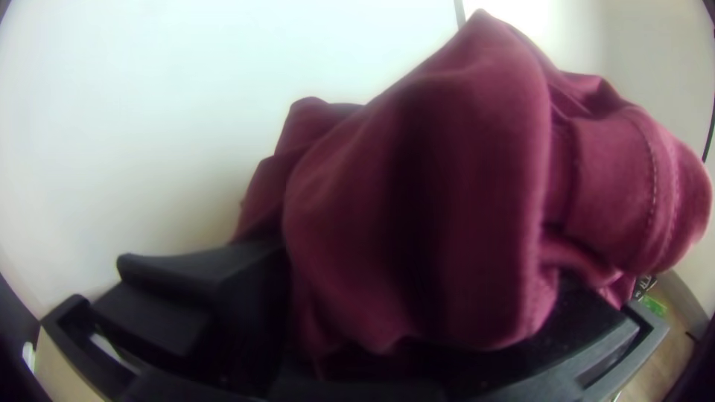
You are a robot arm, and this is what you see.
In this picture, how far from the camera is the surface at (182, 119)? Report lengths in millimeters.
It's about 335 mm away.

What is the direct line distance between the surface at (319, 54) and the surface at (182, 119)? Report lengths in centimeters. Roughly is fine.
Straight line: 24 cm.

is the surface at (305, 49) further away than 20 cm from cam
yes

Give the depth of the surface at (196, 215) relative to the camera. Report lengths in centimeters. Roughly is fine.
Close to 41 cm.

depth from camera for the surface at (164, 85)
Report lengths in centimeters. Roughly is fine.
Roughly 30 cm.

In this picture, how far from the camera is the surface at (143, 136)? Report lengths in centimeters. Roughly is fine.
Approximately 32 cm.

